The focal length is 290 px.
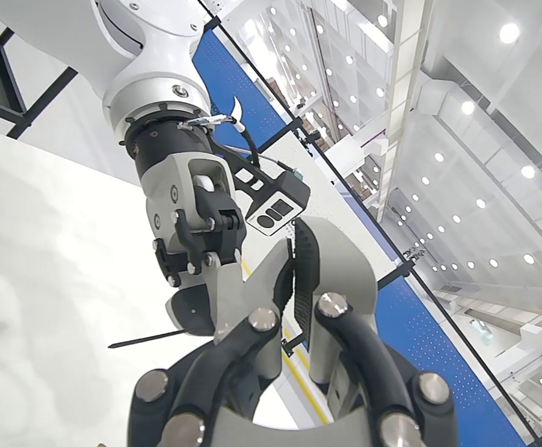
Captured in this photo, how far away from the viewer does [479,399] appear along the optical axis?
1.587 meters

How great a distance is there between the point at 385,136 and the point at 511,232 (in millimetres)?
3009

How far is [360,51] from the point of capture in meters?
4.832

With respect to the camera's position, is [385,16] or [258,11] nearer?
[385,16]

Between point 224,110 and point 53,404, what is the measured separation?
6.229ft

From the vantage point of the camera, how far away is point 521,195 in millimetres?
4377

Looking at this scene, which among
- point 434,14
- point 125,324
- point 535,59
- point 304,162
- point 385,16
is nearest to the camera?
point 125,324

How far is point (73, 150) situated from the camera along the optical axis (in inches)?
68.08

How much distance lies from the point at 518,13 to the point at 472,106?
1491 mm

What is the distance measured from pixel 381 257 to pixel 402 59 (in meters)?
3.746

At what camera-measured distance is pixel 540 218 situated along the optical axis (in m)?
4.292

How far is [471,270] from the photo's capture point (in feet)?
22.654

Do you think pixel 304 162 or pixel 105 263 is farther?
pixel 304 162

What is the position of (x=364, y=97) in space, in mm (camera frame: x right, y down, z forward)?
(1887, -2565, 5818)

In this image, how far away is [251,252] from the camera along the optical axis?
82.14 inches

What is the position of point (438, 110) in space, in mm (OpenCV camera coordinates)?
(2923, -1971, 4848)

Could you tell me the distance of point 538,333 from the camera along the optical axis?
4.613 m

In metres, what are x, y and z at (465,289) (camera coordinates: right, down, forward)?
(4.912, 1.730, 7.011)

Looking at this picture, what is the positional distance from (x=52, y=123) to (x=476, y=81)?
5.007 metres

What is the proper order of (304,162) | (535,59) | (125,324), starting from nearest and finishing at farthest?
(125,324) < (304,162) < (535,59)

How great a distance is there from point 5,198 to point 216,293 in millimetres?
326

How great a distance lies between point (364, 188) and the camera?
6638mm
